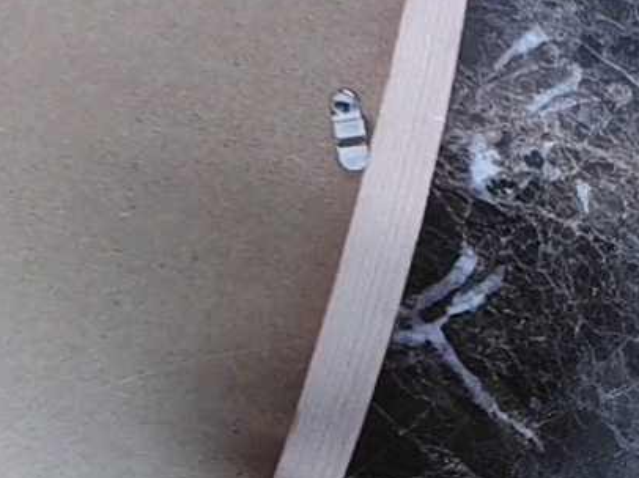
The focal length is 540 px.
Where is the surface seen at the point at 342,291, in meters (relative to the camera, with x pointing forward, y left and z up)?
(0.131, -0.006, -0.013)

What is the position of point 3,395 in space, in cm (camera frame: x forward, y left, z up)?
(13.3, 9.1, -4.5)

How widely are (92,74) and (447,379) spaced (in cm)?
13.5

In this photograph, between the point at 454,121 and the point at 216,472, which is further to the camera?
the point at 454,121

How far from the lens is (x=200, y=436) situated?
12.8 cm

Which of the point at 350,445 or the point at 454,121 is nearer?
the point at 350,445

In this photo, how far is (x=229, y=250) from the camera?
0.446 feet

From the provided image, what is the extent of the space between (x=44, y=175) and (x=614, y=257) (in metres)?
0.17

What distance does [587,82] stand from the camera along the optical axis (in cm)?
14.8

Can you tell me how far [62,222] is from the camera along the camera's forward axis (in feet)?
0.46

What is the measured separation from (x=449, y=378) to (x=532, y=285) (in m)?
0.03

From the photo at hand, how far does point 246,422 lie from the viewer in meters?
0.13

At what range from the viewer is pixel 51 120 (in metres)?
0.15

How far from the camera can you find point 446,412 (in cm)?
13.5

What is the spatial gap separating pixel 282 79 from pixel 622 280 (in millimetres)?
110

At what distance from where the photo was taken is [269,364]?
5.13 inches

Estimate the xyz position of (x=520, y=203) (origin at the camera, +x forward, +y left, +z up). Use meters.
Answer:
(0.143, -0.056, 0.010)

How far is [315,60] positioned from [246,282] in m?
0.06

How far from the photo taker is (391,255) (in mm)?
130

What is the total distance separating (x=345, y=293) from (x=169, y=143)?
0.205ft
